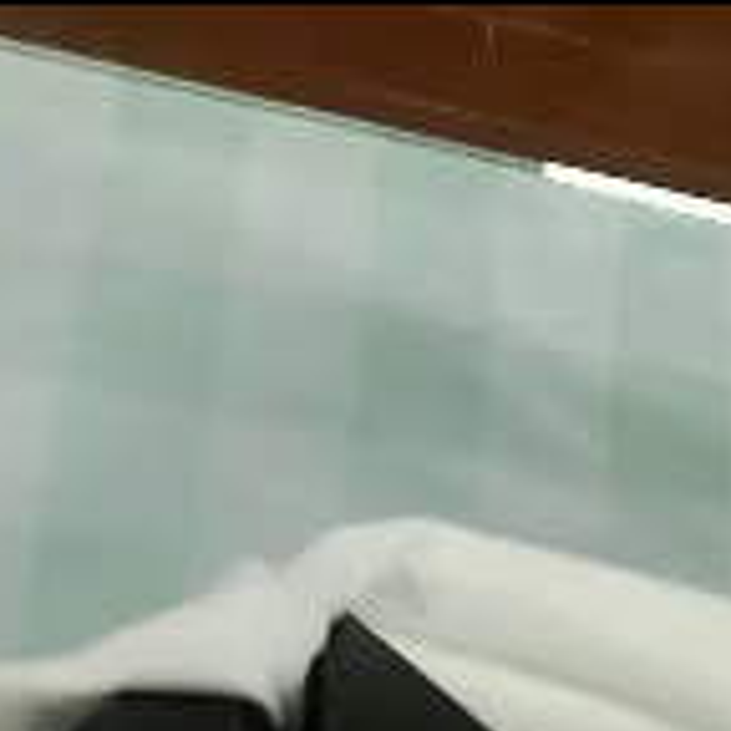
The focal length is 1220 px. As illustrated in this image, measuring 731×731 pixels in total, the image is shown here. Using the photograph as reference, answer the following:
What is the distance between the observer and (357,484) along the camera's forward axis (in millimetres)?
328

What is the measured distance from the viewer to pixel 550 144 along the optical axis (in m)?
0.384

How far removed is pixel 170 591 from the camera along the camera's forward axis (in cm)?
30.5

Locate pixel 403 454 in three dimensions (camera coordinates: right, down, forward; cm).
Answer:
(1.0, 2.4, 33.5)

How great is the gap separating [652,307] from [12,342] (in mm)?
188

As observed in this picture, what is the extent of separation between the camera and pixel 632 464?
0.352 metres

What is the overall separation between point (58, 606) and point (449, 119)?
0.611 ft

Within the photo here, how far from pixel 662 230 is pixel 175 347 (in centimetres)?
15.8

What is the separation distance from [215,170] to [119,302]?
1.97 inches

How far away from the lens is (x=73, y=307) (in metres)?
0.324

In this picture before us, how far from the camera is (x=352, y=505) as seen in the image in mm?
326

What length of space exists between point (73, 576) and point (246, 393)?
67mm

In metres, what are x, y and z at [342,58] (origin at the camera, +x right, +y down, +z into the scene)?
(-0.007, -0.092, 0.373)

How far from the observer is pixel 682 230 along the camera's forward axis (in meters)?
0.386

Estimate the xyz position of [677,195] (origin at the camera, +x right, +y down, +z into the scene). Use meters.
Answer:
(0.097, -0.053, 0.390)

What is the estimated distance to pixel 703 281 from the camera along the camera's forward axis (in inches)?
15.04

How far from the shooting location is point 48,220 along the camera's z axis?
330 millimetres

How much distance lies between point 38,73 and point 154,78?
1.29 inches
